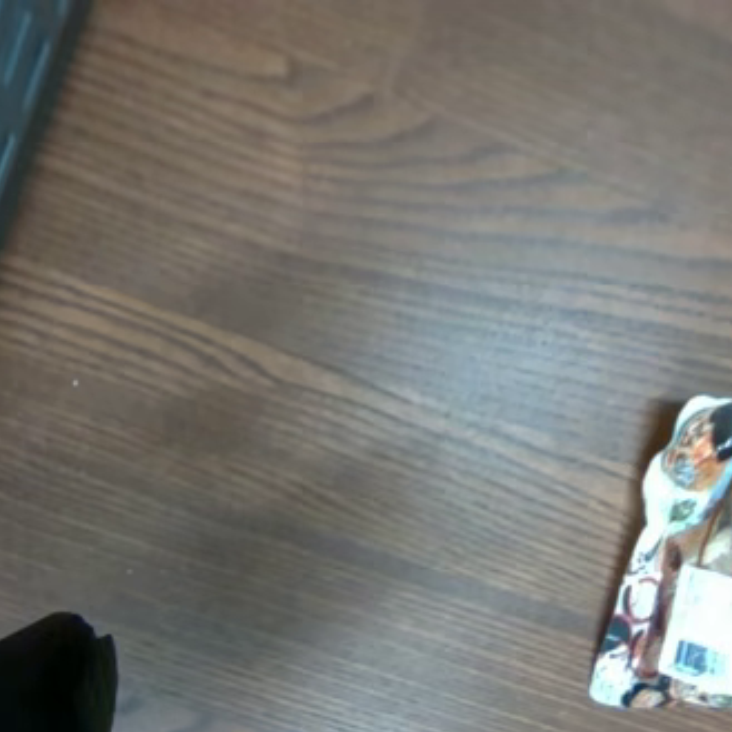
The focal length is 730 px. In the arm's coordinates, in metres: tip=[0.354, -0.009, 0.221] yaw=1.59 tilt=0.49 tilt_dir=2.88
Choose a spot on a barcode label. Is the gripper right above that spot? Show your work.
Barcode label: pixel (719, 621)
Going straight down, the gripper lands at: (369, 485)
Offset right in the image ≈ 0.153 m
Offset up in the image ≈ -0.058 m
Image right, in the arm's axes = (cos(yaw), sin(yaw)) = (cos(1.59), sin(1.59)) = (-0.019, 1.000)
Image up, in the arm's axes = (-sin(yaw), cos(yaw)) = (-1.000, -0.019)
Move = offset right × image right + offset up × image up = 0.153 × (-0.019, 1.000) + (-0.058) × (-1.000, -0.019) = (0.055, 0.154) m
Target = tip + move = (0.354, -0.009) + (0.055, 0.154) = (0.409, 0.145) m
Length of the move = √(0.055² + 0.154²) = 0.164 m
Lined up (within 0.02 m)? 0.164 ≥ 0.02, so no
